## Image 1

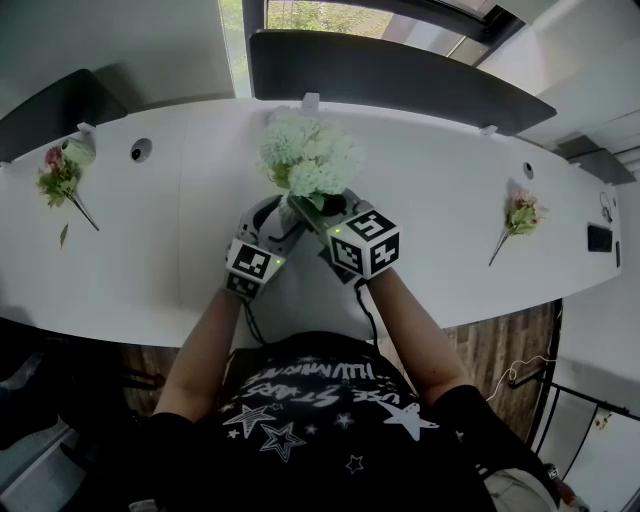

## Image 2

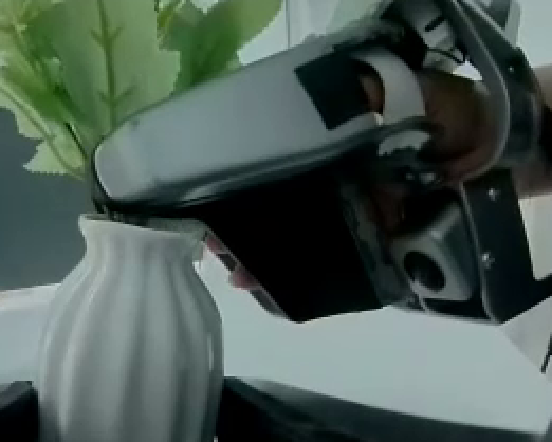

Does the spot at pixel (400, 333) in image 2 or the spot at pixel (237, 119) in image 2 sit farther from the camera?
the spot at pixel (400, 333) in image 2
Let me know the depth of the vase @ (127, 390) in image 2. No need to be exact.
60 millimetres
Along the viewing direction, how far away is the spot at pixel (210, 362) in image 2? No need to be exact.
77 millimetres
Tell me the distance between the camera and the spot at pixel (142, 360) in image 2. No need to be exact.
63 millimetres
